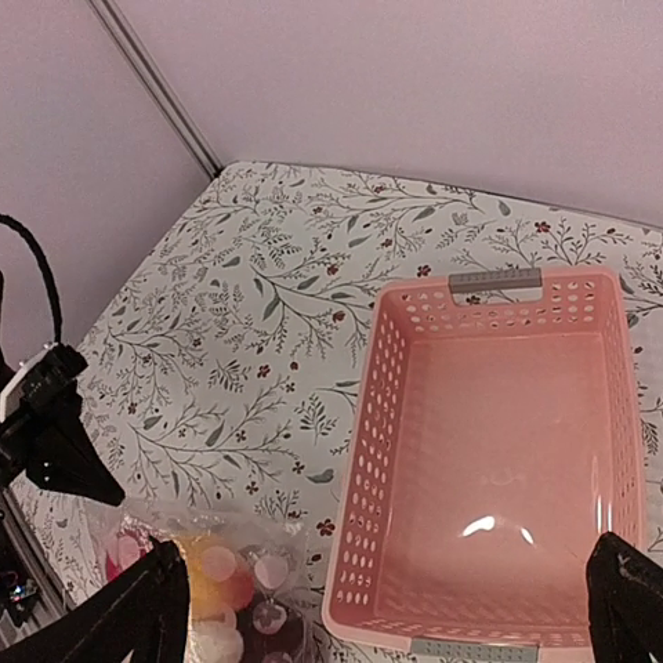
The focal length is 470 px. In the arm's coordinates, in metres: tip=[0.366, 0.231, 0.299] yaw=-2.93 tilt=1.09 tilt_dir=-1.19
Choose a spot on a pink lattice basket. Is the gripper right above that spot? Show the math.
Pink lattice basket: at (496, 442)
Where the gripper would land: (500, 601)
Offset right in the image ≈ 0.011 m
Offset up in the image ≈ 0.135 m
Image right, in the arm's axes = (cos(yaw), sin(yaw)) = (cos(-2.93), sin(-2.93)) = (-0.978, -0.210)
Image up, in the arm's axes = (-sin(yaw), cos(yaw)) = (0.210, -0.978)
Move = offset right × image right + offset up × image up = 0.011 × (-0.978, -0.210) + 0.135 × (0.210, -0.978) = (0.018, -0.134) m
Goal = tip + move = (0.366, 0.231) + (0.018, -0.134) = (0.384, 0.097) m
Length of the move = √(0.018² + (-0.134)²) = 0.135 m
Lined up (within 0.02 m)? 0.135 ≥ 0.02, so no
